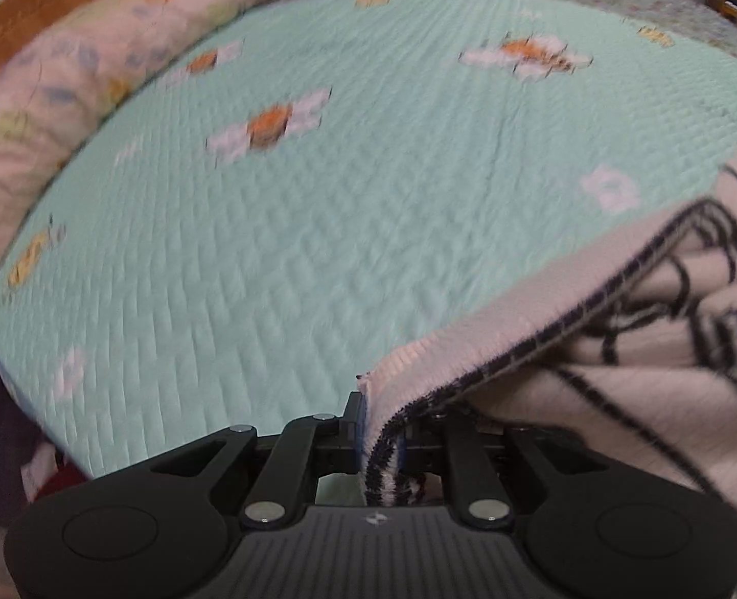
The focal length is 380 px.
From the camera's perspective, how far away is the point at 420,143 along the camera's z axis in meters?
0.282

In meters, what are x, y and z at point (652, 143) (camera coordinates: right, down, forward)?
(0.250, -0.140, 0.245)

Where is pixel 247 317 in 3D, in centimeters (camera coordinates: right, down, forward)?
(-7.3, 1.0, 22.2)

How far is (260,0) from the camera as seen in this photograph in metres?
0.755

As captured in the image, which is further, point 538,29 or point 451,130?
point 538,29

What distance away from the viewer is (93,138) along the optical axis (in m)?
0.492

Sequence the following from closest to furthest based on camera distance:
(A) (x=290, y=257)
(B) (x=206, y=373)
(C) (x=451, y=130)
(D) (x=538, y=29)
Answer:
(B) (x=206, y=373)
(A) (x=290, y=257)
(C) (x=451, y=130)
(D) (x=538, y=29)

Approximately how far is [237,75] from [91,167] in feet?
0.832

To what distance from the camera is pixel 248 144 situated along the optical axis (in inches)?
13.20

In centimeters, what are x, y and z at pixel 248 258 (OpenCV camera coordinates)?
(-8.2, -2.8, 24.9)

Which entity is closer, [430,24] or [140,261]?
[140,261]

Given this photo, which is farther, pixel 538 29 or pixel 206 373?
pixel 538 29

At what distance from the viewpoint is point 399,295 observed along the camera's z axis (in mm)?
210

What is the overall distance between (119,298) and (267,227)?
0.137 metres

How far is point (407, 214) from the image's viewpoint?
24.2cm

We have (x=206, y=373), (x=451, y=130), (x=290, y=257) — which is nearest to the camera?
(x=206, y=373)

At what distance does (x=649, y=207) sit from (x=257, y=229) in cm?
28.5

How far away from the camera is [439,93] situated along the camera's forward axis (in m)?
0.324

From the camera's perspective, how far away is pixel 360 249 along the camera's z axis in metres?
0.233

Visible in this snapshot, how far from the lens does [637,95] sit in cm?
29.0

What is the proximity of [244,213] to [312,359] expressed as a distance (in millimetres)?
142

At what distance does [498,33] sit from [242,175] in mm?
400

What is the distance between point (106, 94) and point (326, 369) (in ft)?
2.205
